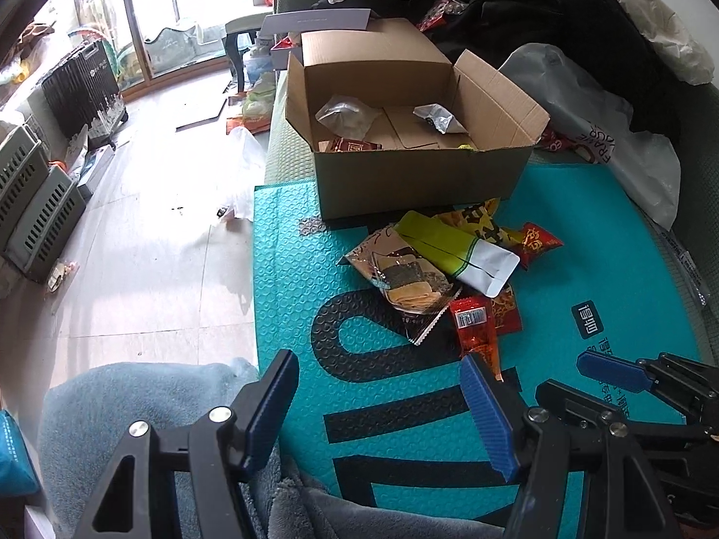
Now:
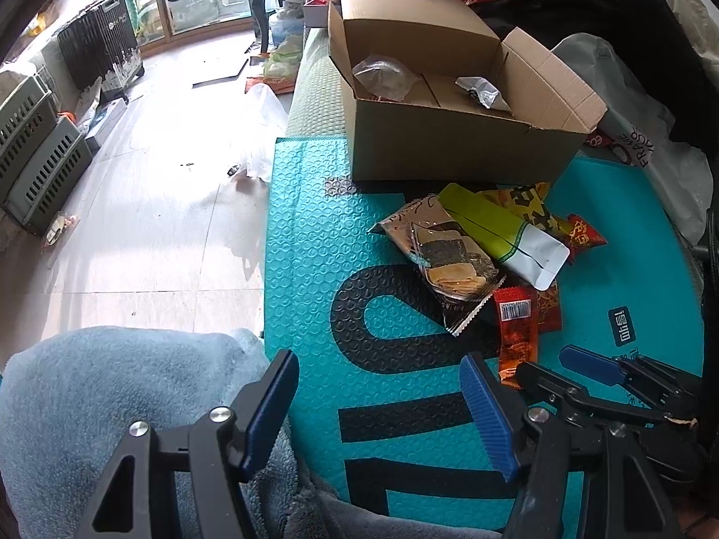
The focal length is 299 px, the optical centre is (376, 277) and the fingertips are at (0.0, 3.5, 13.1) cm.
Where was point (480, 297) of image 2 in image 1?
[437, 310]
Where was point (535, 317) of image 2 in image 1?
[492, 322]
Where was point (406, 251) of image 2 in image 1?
[368, 278]
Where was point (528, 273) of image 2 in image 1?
[479, 283]
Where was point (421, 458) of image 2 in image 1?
[399, 452]
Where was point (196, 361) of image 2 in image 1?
[197, 387]
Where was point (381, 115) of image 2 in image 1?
[339, 163]
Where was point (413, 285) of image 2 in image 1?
[379, 305]
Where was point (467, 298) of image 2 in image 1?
[425, 312]
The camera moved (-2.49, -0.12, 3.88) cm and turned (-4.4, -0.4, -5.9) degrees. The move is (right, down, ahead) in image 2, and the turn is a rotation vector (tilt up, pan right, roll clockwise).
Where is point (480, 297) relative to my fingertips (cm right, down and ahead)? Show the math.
In image 1: (437, 310)
Lens distortion: too large to triangulate
Estimated depth ≈ 21.0 cm
Right of the camera ≈ 7.6 cm
Down from the camera ≈ 1.5 cm
From the fingertips = (right, down, depth) - fingertips = (7.6, 1.5, 21.0) - (0.0, 3.5, 13.1) = (7.6, -2.0, 7.9) cm
Would closing now pinch that exact spot? no
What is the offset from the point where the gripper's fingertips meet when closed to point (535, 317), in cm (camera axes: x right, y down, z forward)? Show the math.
In image 1: (492, 322)
Lens distortion: too large to triangulate
Estimated depth ≈ 20.8 cm
Right of the camera ≈ 12.3 cm
Down from the camera ≈ 3.1 cm
From the fingertips = (right, down, depth) - fingertips = (12.3, 3.1, 20.8) - (0.0, 3.5, 13.1) = (12.3, -0.4, 7.7) cm
Would closing now pinch that exact spot? no
